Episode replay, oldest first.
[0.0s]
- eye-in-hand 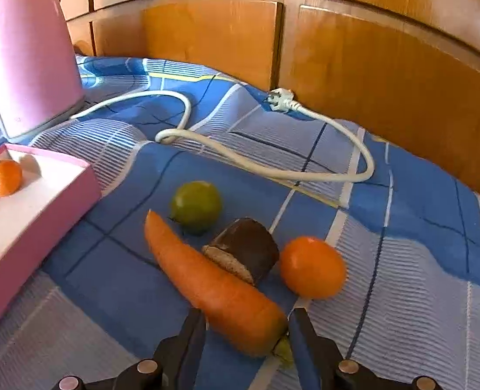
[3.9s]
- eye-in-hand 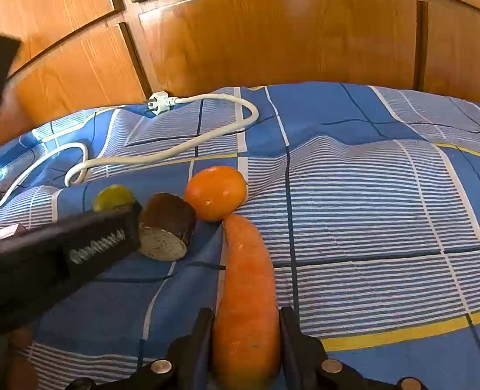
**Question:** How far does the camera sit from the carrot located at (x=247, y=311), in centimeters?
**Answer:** About 10.0 centimetres.

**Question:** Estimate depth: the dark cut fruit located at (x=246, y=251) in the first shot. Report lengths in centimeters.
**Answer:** About 13.5 centimetres.

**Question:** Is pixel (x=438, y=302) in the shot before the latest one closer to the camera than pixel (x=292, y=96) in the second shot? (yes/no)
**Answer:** Yes.

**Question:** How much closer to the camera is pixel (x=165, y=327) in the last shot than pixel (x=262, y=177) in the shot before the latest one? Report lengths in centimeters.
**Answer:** 8.8 centimetres.

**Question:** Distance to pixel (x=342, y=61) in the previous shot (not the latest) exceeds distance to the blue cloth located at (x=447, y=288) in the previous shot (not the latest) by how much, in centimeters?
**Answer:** About 13.4 centimetres.

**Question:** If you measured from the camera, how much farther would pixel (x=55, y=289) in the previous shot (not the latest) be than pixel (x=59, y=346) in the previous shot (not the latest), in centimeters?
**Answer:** About 2.7 centimetres.

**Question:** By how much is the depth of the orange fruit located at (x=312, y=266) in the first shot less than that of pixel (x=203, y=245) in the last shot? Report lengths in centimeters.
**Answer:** 2.4 centimetres.

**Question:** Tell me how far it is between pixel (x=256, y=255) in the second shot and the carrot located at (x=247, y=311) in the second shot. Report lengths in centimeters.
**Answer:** About 3.3 centimetres.

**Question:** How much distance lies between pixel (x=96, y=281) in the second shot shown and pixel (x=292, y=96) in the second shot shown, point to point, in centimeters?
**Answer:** About 26.8 centimetres.

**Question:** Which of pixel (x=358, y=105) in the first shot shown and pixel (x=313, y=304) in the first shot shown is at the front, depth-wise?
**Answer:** Pixel (x=313, y=304) in the first shot shown.

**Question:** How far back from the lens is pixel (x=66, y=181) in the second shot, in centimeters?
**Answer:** About 21.4 centimetres.

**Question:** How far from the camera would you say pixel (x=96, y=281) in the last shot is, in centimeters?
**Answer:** About 15.2 centimetres.

